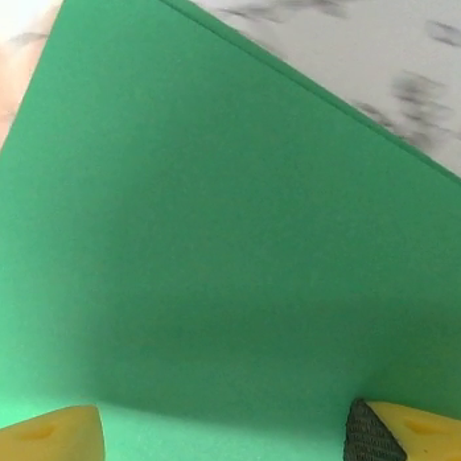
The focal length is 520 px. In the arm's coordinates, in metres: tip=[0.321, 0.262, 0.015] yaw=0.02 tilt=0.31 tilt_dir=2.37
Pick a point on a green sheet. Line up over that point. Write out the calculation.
Green sheet: pixel (209, 255)
Going straight down, the gripper lands at: (233, 415)
Gap right in the image ≈ -0.003 m
Gap up in the image ≈ 0.031 m
Image right, in the arm's axes = (cos(yaw), sin(yaw)) = (cos(0.02), sin(0.02)) = (1.000, 0.020)
Image up, in the arm's axes = (-sin(yaw), cos(yaw)) = (-0.020, 1.000)
Move = gap right × image right + gap up × image up = -0.003 × (1.000, 0.020) + 0.031 × (-0.020, 1.000) = (-0.004, 0.031) m
Target = tip + move = (0.321, 0.262) + (-0.004, 0.031) = (0.317, 0.293) m
Distance to move = √((-0.004)² + 0.031²) = 0.031 m
Already lined up (within 0.02 m)? 0.031 ≥ 0.02, so no
